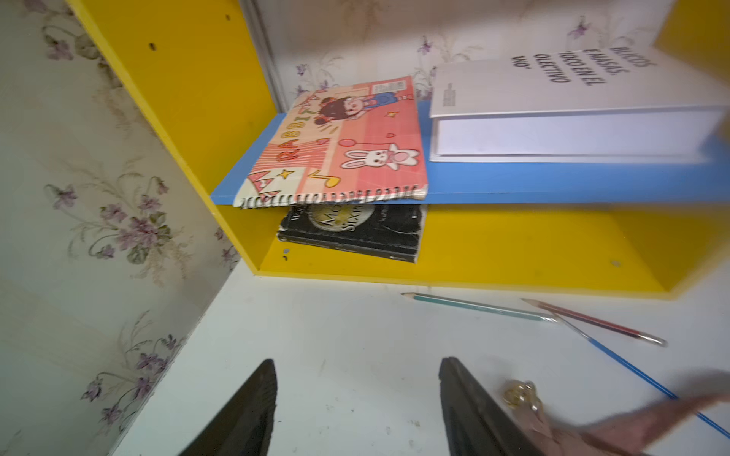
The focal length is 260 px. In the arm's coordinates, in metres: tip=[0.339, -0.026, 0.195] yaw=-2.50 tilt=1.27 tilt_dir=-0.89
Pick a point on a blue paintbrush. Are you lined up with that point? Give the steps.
Blue paintbrush: pixel (599, 345)
Where the gripper would land if lowered straight down: (386, 449)
Gap right in the image ≈ 0.219 m
Gap up in the image ≈ 0.071 m
Image right, in the arm's axes = (cos(yaw), sin(yaw)) = (cos(-2.50), sin(-2.50)) = (-0.801, -0.598)
Image up, in the arm's axes = (-sin(yaw), cos(yaw)) = (0.598, -0.801)
Move = gap right × image right + gap up × image up = 0.219 × (-0.801, -0.598) + 0.071 × (0.598, -0.801) = (-0.133, -0.188) m
New position = tip + move = (0.339, -0.026) + (-0.133, -0.188) = (0.206, -0.214) m
Distance to move = √((-0.133)² + (-0.188)²) = 0.230 m
Lined up (within 0.02 m)? 0.230 ≥ 0.02, so no
